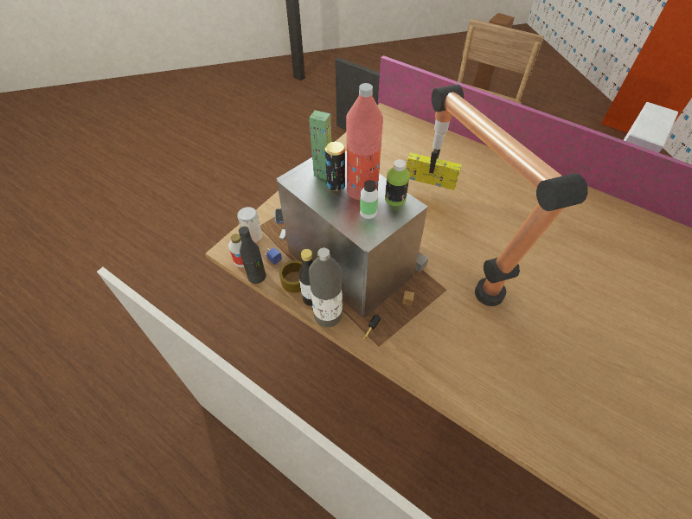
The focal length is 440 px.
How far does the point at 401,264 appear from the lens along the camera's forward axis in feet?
4.260

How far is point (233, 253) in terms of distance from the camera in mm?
1409

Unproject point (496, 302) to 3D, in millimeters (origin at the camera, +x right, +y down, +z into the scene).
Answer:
(464, 132, 1350)

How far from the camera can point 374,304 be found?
1.333m

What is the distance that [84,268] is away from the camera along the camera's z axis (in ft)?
8.166

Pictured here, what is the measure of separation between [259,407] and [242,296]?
1380 mm

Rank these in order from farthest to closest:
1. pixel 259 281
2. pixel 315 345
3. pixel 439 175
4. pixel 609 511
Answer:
1. pixel 315 345
2. pixel 439 175
3. pixel 259 281
4. pixel 609 511

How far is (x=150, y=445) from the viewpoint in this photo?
1906mm

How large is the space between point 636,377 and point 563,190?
0.671 m

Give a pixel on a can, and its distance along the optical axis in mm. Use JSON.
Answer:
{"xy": [336, 166], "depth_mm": 1141}

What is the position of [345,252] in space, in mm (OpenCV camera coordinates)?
(-1, -20, 1172)

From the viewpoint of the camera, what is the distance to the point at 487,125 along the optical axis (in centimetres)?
115.8

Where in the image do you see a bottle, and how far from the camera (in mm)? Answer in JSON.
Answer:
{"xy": [368, 200], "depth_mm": 1099}

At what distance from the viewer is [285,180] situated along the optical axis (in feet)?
4.083

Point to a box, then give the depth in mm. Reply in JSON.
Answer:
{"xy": [319, 141], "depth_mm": 1144}

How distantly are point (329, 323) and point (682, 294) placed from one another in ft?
3.714

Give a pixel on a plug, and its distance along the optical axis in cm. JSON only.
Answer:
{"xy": [273, 255], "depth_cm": 144.6}

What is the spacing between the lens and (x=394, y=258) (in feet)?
4.026

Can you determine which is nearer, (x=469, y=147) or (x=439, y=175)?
(x=439, y=175)

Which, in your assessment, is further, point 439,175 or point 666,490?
point 439,175

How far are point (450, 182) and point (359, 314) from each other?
1.990 ft
